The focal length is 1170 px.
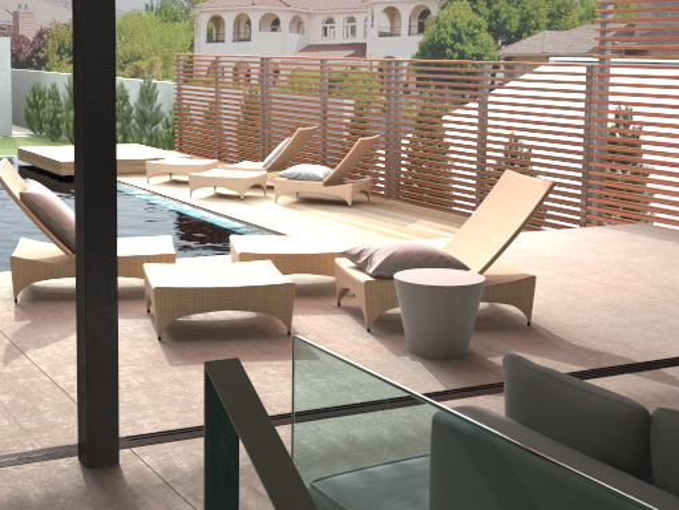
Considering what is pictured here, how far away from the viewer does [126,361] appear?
5864 millimetres

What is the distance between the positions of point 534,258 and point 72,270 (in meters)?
3.63

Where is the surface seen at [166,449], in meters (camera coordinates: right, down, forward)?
(-0.67, 0.75, 4.56)

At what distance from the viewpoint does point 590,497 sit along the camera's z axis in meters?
1.60

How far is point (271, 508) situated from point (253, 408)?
2.02 meters

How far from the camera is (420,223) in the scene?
500 inches

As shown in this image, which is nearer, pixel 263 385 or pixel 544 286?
pixel 263 385

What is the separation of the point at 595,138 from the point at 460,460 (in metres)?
9.83

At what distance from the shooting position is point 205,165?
16.0 meters

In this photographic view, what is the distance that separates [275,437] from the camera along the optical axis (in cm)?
205

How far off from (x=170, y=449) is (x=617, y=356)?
104 inches

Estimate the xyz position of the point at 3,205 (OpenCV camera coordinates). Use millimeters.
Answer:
(-3965, -586, 13651)

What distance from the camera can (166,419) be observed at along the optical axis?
4.99 m

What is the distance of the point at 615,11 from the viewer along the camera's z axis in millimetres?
10955

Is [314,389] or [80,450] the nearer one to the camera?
[314,389]

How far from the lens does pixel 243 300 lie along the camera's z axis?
6.37 metres

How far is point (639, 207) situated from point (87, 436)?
7613 millimetres

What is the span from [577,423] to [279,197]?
1240 cm

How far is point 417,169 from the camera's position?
14073 mm

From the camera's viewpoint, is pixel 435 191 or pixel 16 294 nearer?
pixel 16 294

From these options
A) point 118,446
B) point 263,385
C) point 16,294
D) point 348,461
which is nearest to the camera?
point 348,461

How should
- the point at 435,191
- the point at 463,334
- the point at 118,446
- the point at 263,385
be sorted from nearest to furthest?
1. the point at 118,446
2. the point at 263,385
3. the point at 463,334
4. the point at 435,191

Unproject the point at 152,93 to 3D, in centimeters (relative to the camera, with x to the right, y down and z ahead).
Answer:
(-395, -340, 2443)
